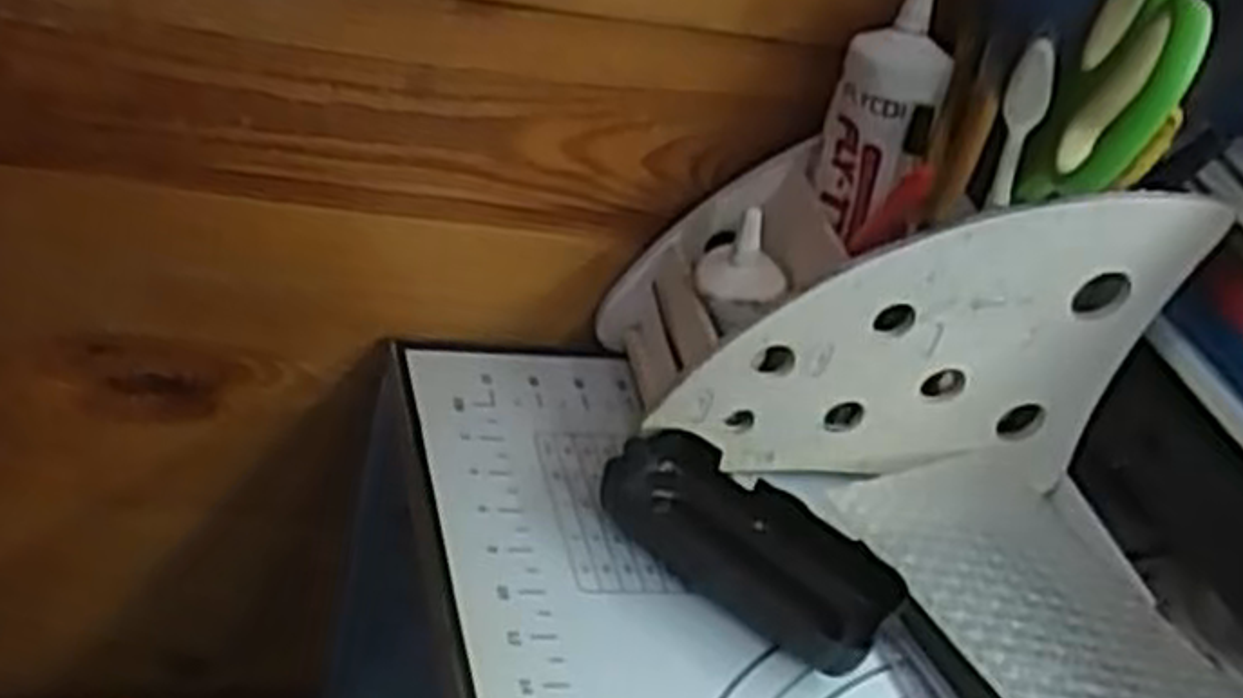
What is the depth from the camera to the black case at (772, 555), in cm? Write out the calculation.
Edge pixels: (606, 463), (876, 643)
Actual size across the view: about 11.5 cm
Size in the image = sqrt((876 - 606)^2 + (643 - 463)^2) = 324 px
Focal length: about 1310 px
Depth = focal length * actual size / size in the image = 1310 * 11.5 / 324 = 46.5 cm
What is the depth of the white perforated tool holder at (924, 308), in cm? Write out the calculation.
Edge pixels: (599, 336), (1229, 215)
Actual size across the view: about 25.1 cm
Size in the image = sqrt((1229 - 599)^2 + (336 - 215)^2) = 642 px
Depth = focal length * actual size / size in the image = 1310 * 25.1 / 642 = 51.2 cm
